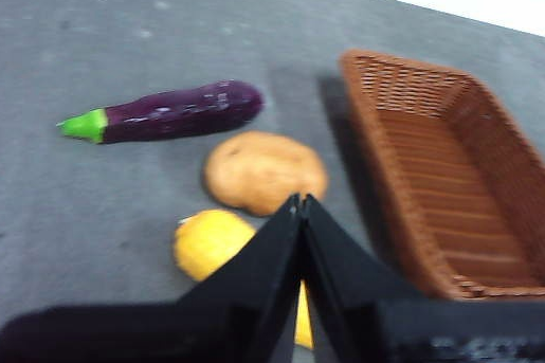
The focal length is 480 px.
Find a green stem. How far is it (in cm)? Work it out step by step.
Position in the image: (86, 126)
Edges: (68, 136), (107, 122)
Span in the image = √((107 − 68)² + (136 − 122)²) = 41 px
Actual span ≈ 3.3 cm
Distance from the camera = focal length × actual span ÷ span in the image = 480 × 3.3 ÷ 41 = 38.6 cm
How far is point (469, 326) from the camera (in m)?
0.054
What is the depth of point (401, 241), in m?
0.372
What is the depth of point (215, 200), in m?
0.376
